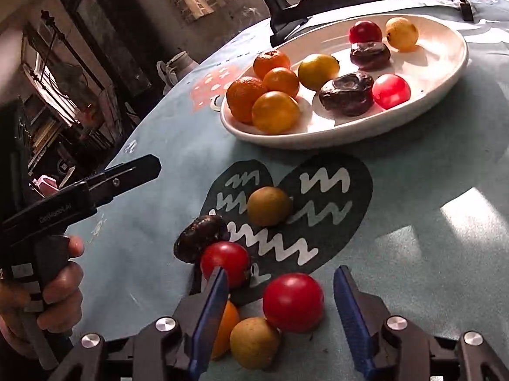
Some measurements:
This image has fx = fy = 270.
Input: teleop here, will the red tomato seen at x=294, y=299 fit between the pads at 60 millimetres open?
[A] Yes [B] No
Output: A
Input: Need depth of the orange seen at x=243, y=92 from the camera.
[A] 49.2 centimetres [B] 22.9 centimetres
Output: B
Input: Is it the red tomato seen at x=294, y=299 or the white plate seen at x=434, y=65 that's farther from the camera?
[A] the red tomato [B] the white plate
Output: B
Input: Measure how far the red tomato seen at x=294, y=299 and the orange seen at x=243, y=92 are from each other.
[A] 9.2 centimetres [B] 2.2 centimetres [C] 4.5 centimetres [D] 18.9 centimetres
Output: D
